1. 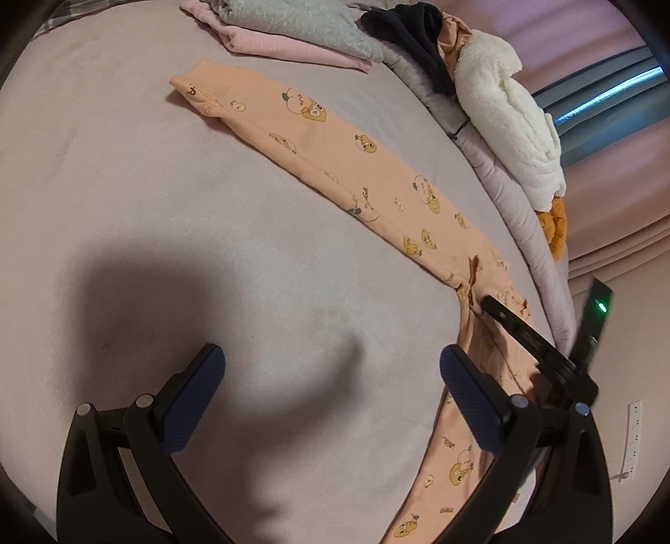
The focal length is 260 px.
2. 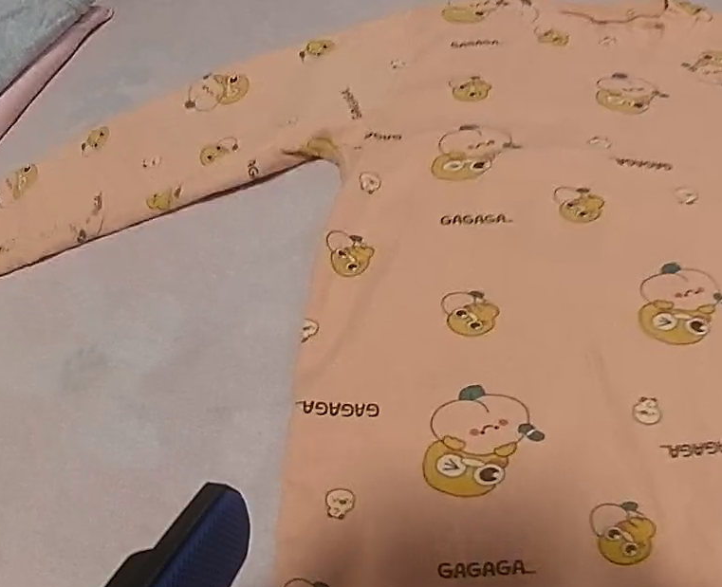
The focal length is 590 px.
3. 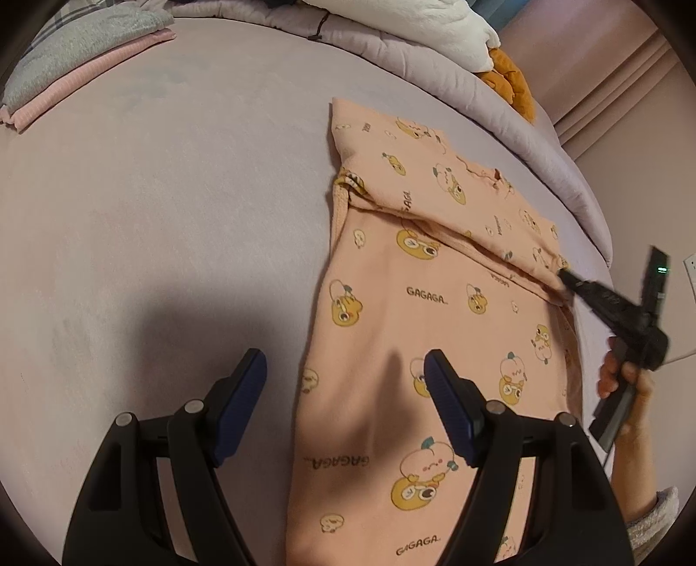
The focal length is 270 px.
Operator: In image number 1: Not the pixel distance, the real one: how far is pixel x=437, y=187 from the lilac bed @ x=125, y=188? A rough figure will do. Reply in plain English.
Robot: Roughly 36 centimetres.
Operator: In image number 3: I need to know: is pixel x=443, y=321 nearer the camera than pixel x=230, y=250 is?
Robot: No.
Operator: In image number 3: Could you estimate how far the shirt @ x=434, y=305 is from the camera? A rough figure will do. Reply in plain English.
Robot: It's 18 centimetres away.
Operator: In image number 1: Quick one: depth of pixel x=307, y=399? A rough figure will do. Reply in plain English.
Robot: I'd estimate 14 centimetres.
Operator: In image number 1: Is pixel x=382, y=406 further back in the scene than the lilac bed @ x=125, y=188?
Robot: Yes.
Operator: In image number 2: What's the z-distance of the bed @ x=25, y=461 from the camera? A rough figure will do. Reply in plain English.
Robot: Close to 26 centimetres.
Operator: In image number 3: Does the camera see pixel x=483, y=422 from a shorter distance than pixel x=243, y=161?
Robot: Yes.
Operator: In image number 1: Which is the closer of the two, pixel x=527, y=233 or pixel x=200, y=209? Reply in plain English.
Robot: That's pixel x=200, y=209.
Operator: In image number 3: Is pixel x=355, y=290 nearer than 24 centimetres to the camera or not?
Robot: Yes.
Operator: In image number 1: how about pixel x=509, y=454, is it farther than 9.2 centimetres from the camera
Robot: No.
